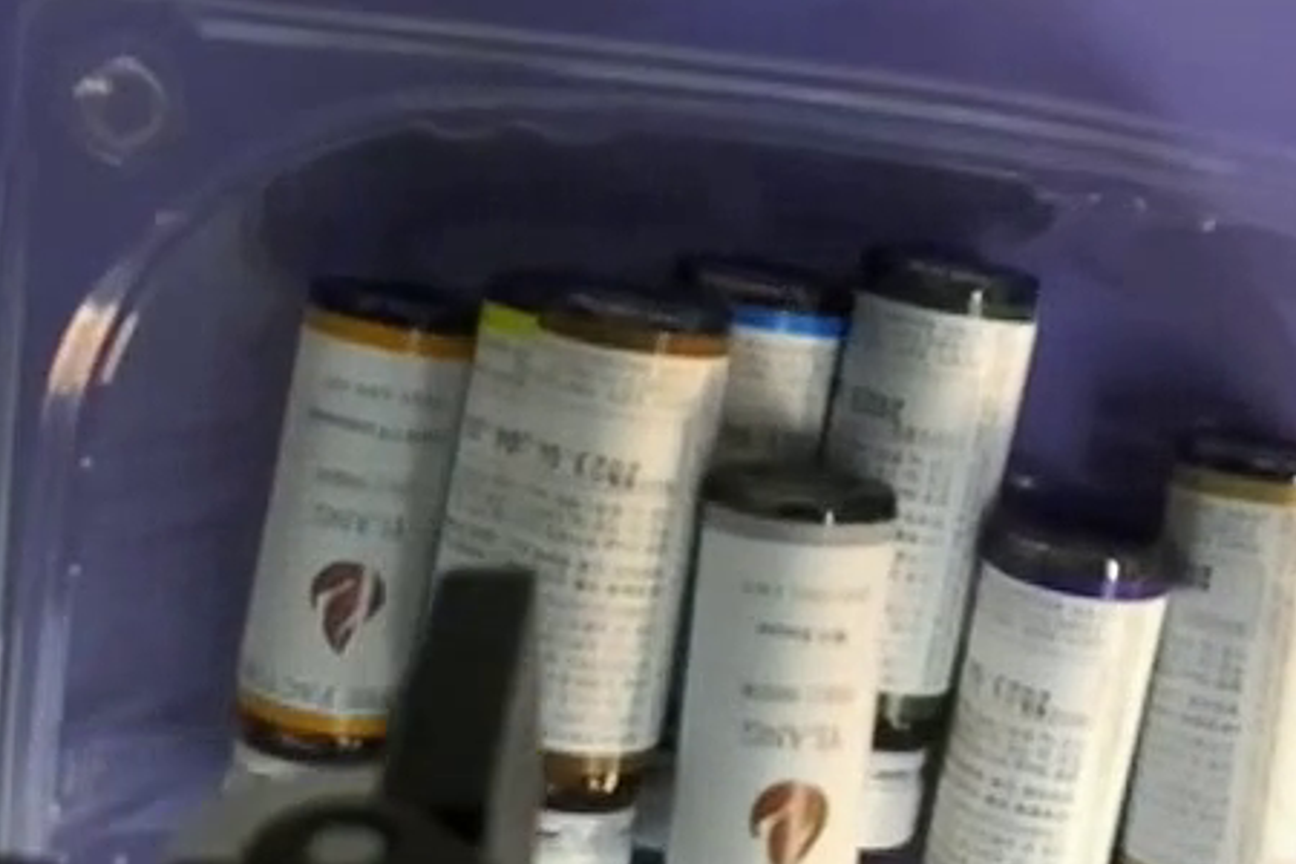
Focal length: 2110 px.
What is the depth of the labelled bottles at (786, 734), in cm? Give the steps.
Actual size ≈ 2.4 cm
Endpoints: (679, 724), (871, 743)
Size in the image = √((871 − 679)² + (743 − 724)²) = 193 px
Distance from the camera = focal length × actual size / size in the image = 2110 × 2.4 / 193 = 26.2 cm
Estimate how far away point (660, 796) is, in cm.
26.8
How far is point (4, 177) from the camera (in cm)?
30.3
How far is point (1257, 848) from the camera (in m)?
0.27
